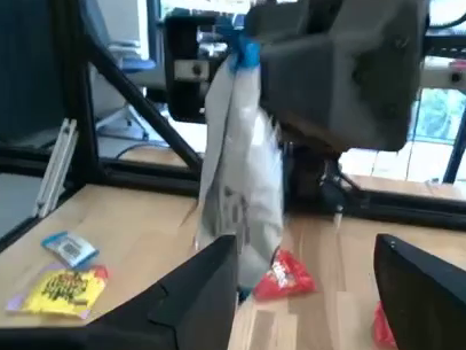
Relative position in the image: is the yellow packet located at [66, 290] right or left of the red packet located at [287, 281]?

Left.

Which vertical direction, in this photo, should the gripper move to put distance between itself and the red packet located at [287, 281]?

Up.

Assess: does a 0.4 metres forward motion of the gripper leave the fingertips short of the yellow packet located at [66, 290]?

No.

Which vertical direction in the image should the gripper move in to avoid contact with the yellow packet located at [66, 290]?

Up.

